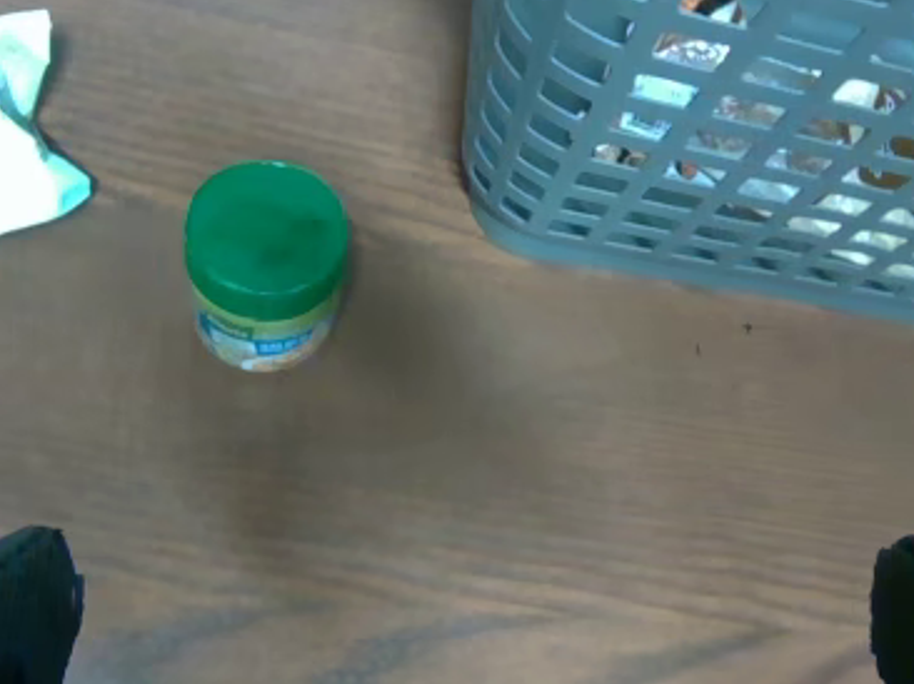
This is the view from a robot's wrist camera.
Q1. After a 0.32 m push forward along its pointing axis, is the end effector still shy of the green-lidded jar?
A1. No.

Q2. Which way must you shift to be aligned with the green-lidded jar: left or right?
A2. Left.

